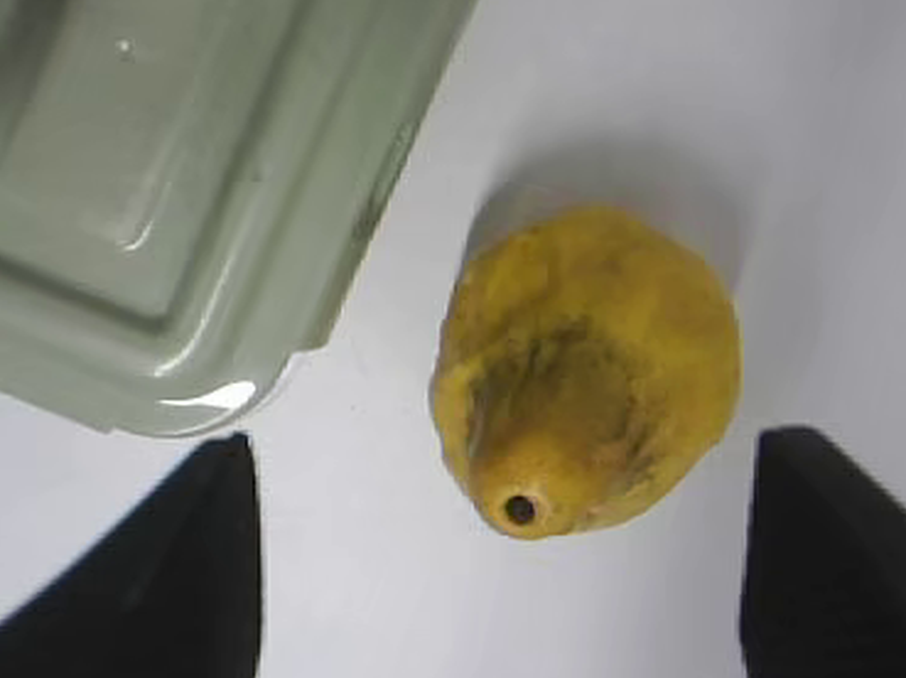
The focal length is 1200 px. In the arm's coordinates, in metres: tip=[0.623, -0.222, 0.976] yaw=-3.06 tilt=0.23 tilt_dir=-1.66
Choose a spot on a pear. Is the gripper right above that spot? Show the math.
Pear: pixel (588, 369)
Where the gripper would land: (458, 217)
Error right in the image ≈ 0.023 m
Error up in the image ≈ -0.019 m
Image right, in the arm's axes = (cos(yaw), sin(yaw)) = (cos(-3.06), sin(-3.06)) = (-0.997, -0.082)
Image up, in the arm's axes = (-sin(yaw), cos(yaw)) = (0.082, -0.997)
Move = error right × image right + error up × image up = 0.023 × (-0.997, -0.082) + (-0.019) × (0.082, -0.997) = (-0.024, 0.017) m
New position = tip + move = (0.623, -0.222) + (-0.024, 0.017) = (0.599, -0.205) m
Distance to move = √((-0.024)² + 0.017²) = 0.029 m
Lined up (within 0.02 m)? 0.029 ≥ 0.02, so no
